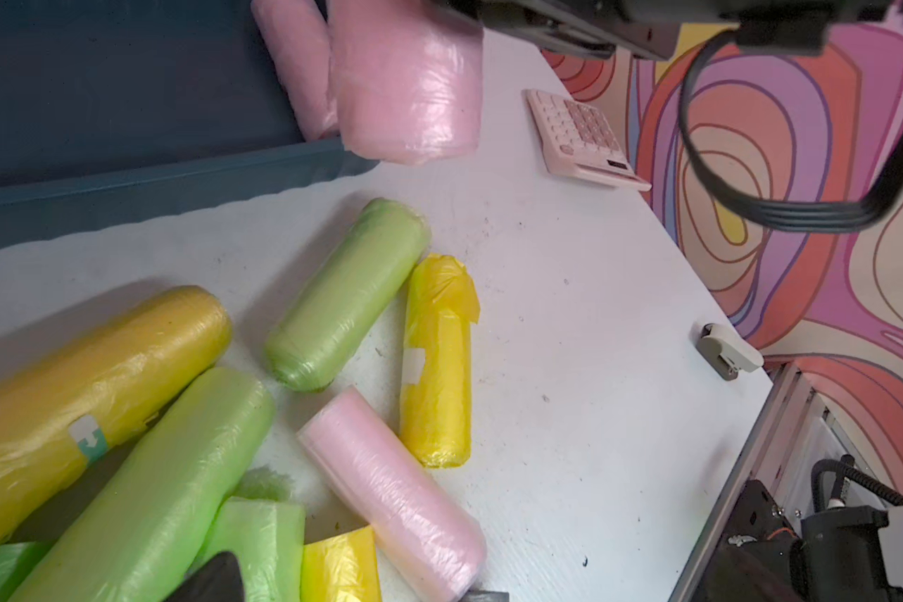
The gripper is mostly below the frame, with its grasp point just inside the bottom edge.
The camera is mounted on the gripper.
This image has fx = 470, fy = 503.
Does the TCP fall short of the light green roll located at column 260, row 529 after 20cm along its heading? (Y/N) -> N
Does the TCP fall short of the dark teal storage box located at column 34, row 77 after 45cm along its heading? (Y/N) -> N
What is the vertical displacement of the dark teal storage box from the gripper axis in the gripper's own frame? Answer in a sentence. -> That's 7.7cm up, gripper frame.
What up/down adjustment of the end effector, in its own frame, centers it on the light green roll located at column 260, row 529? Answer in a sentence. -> Move the gripper 10.3cm down.
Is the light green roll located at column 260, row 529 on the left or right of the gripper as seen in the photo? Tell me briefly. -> The light green roll located at column 260, row 529? left.
